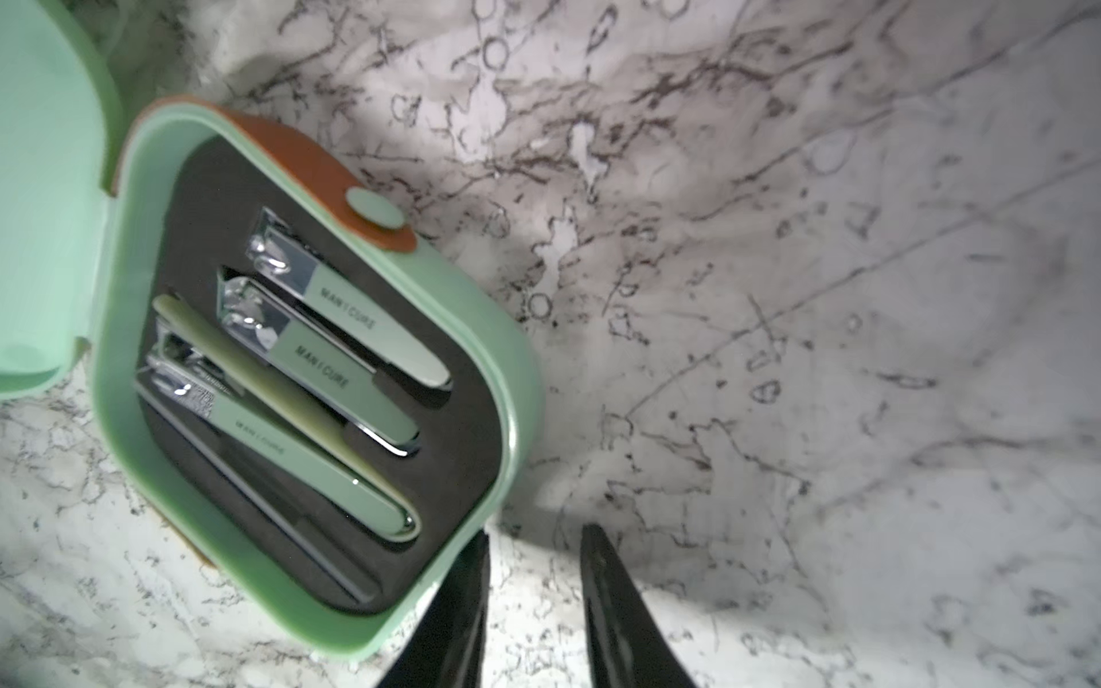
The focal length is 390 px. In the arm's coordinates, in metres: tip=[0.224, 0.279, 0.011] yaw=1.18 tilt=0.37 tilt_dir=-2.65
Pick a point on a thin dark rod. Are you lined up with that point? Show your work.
Thin dark rod: at (256, 495)
Spot straight below the gripper: (543, 545)
Gap right in the picture ≈ -0.078 m
Gap up in the picture ≈ 0.007 m
Picture right, in the arm's axes = (cos(yaw), sin(yaw)) = (cos(1.18), sin(1.18)) = (0.381, 0.925)
Picture up, in the arm's axes = (-sin(yaw), cos(yaw)) = (-0.925, 0.381)
Move = gap right · picture right + gap up · picture up = -0.078 · (0.381, 0.925) + 0.007 · (-0.925, 0.381) = (-0.036, -0.069) m
Target = tip + move = (0.224, 0.279) + (-0.036, -0.069) = (0.188, 0.210) m
Length of the move = √((-0.036)² + (-0.069)²) = 0.078 m
Lined up (within 0.02 m)? 0.078 ≥ 0.02, so no
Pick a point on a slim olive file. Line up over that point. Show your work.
Slim olive file: at (268, 381)
Spot straight below the gripper: (543, 545)
Gap right in the picture ≈ -0.065 m
Gap up in the picture ≈ 0.039 m
Picture right, in the arm's axes = (cos(yaw), sin(yaw)) = (cos(1.18), sin(1.18)) = (0.381, 0.925)
Picture up, in the arm's axes = (-sin(yaw), cos(yaw)) = (-0.925, 0.381)
Move = gap right · picture right + gap up · picture up = -0.065 · (0.381, 0.925) + 0.039 · (-0.925, 0.381) = (-0.061, -0.045) m
Target = tip + move = (0.224, 0.279) + (-0.061, -0.045) = (0.163, 0.234) m
Length of the move = √((-0.061)² + (-0.045)²) = 0.076 m
Lined up to begin with (within 0.02 m)? 0.076 ≥ 0.02, so no
